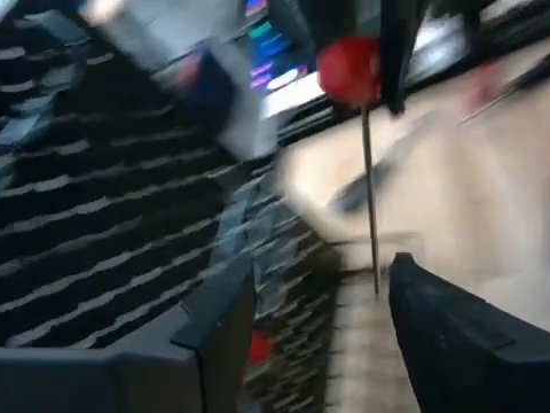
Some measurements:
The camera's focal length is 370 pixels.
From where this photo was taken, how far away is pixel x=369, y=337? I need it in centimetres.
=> Pixel x=369, y=337 sits about 42 cm away.
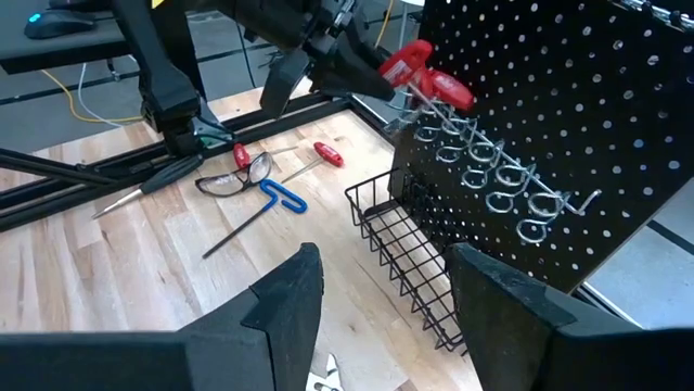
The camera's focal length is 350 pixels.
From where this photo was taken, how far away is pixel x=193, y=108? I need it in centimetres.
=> Pixel x=193, y=108 sits about 59 cm away.
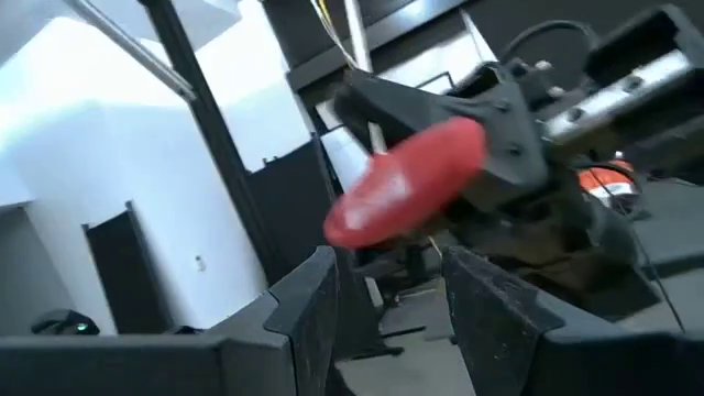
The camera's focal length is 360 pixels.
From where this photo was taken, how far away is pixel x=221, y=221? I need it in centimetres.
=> Pixel x=221, y=221 sits about 290 cm away.
